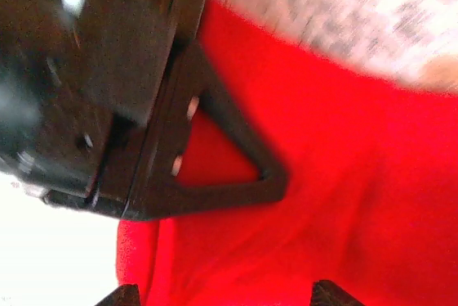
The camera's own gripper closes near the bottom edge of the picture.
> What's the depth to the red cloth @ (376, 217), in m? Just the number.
0.18
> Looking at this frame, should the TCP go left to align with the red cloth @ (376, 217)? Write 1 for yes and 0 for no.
0
